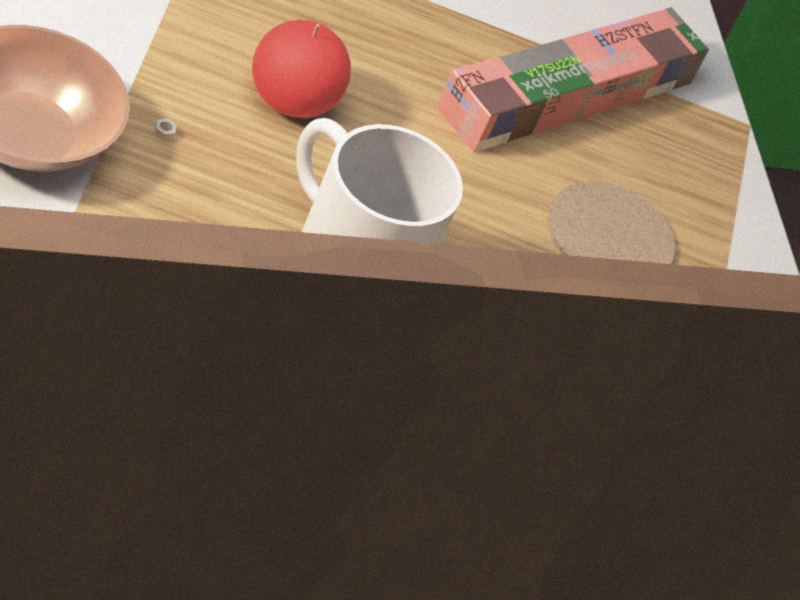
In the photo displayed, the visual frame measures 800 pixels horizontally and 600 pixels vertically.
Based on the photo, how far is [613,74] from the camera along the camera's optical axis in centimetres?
169.7

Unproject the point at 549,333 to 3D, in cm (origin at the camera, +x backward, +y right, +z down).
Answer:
(-95.6, 5.9, 1.3)

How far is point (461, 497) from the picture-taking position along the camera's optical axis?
3.402 feet

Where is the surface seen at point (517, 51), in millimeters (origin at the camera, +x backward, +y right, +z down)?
(-1741, 84, -178)

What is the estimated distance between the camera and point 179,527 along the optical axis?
1023mm

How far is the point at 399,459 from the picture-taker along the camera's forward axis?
39.68 inches

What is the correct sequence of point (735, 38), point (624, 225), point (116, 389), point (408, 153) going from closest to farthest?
point (116, 389)
point (408, 153)
point (624, 225)
point (735, 38)

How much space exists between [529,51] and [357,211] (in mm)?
278

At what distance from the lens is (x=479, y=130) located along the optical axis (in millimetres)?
1645

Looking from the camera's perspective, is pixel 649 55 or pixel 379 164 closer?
pixel 379 164

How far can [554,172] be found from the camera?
1670 mm

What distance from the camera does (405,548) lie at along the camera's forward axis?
106.1 cm

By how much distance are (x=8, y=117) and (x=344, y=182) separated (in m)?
0.218

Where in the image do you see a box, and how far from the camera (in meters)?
[570,78], 1.681 meters

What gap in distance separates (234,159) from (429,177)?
14.1 centimetres

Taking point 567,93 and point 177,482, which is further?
point 567,93

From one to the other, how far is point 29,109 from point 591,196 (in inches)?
15.20

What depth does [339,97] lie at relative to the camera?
5.283ft
